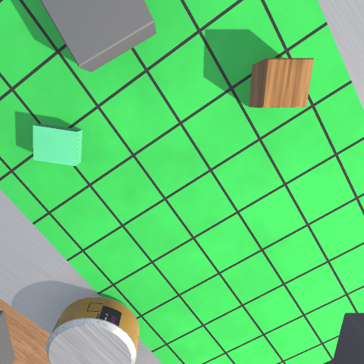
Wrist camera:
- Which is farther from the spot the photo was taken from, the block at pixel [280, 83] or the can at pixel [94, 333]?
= can
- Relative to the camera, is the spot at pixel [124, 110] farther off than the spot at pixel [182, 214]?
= no
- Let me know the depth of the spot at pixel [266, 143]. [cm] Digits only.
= 21.2
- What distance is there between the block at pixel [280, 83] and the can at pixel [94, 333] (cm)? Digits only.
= 25.4
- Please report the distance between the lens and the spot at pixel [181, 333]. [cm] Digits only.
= 27.0
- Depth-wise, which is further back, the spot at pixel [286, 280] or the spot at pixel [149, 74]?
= spot at pixel [286, 280]
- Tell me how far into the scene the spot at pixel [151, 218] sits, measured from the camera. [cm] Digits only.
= 22.7
